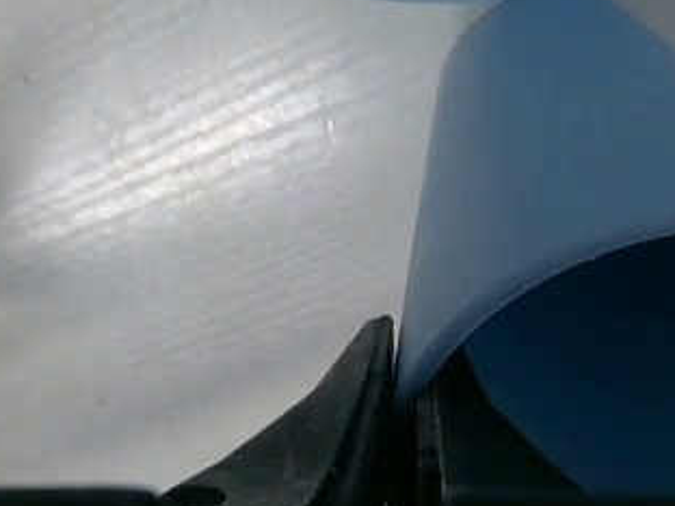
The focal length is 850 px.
What's farther from the viewpoint: the spot at x=271, y=241 or the spot at x=288, y=24?
a. the spot at x=288, y=24
b. the spot at x=271, y=241
b. the spot at x=271, y=241
From where this photo was taken, how far away is the spot at x=165, y=145?
a. 0.149 m
b. 0.268 m
b. 0.268 m
Can you tell how far the spot at x=652, y=176 is from the camera?
a. 0.043 m
b. 0.067 m
c. 0.106 m
c. 0.106 m
Camera distance of the spot at x=364, y=429?
a. 0.097 m
b. 0.057 m
c. 0.034 m
d. 0.165 m
a. 0.097 m
How far is the spot at x=202, y=344 from where the picture was taken?
a. 0.149 m
b. 0.308 m
b. 0.308 m
Is the spot at x=107, y=150 more than 0.6 m from where the picture was taken?
a. Yes
b. No
b. No
